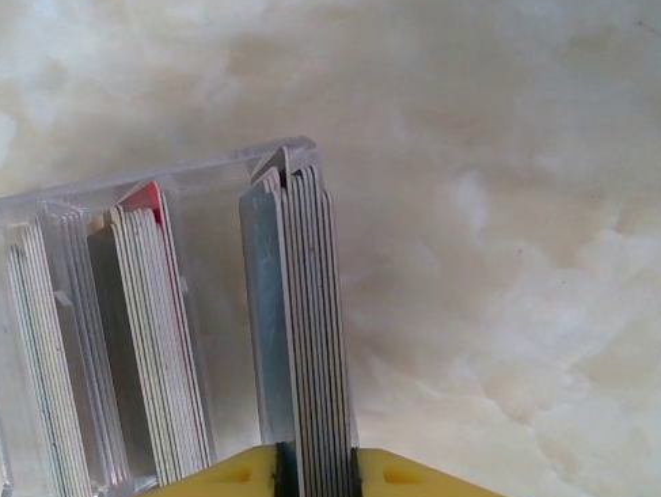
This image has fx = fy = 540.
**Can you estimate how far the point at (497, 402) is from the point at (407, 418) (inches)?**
approx. 1.1 in

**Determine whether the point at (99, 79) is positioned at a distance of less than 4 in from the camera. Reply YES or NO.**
NO

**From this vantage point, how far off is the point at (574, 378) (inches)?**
approx. 6.3 in

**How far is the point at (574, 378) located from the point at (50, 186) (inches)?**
approx. 7.0 in

